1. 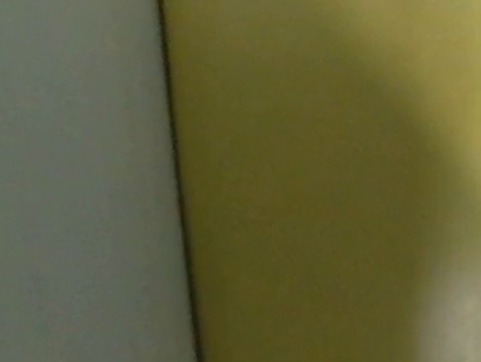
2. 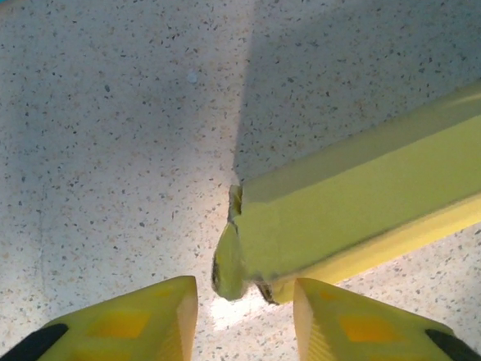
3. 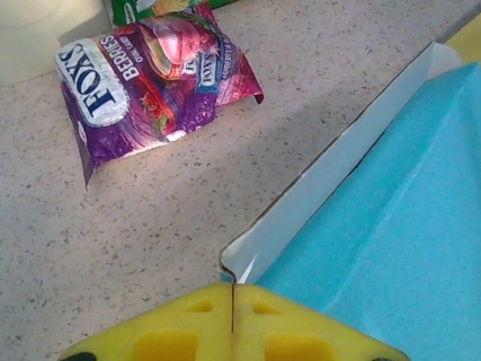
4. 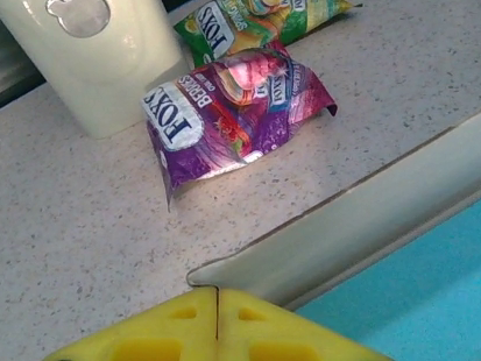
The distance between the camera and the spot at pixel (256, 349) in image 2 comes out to 25 cm.
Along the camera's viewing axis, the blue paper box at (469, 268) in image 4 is 10 cm out.
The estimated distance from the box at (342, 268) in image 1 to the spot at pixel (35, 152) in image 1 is 2 cm.
